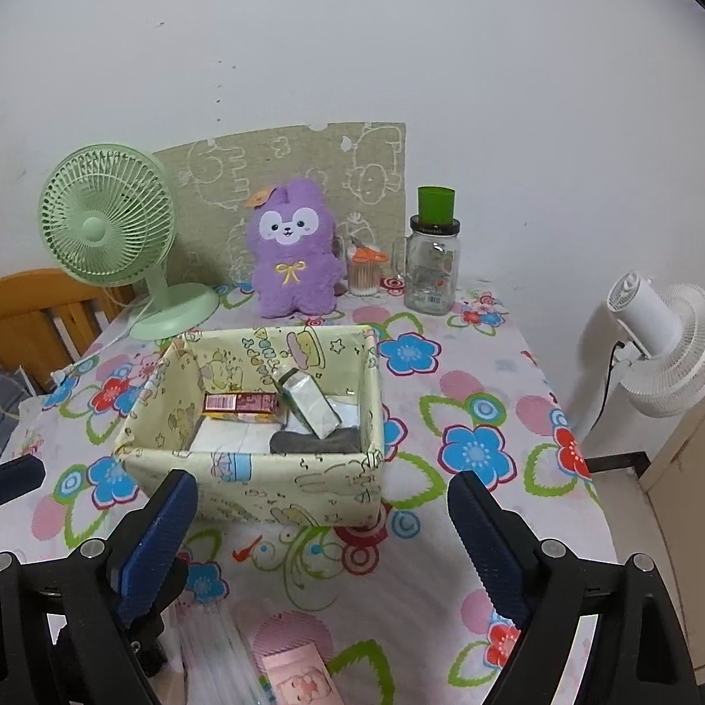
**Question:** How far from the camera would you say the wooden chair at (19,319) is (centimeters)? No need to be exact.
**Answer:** approx. 69 centimeters

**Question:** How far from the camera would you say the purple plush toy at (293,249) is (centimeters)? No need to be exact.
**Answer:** approx. 49 centimeters

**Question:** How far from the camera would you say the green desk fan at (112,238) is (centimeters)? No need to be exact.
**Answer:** approx. 38 centimeters

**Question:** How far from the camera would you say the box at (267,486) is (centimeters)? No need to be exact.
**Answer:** approx. 23 centimeters

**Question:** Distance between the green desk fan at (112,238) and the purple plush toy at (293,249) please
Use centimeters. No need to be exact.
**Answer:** approx. 26 centimeters

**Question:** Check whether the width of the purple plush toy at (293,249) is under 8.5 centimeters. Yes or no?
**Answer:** no

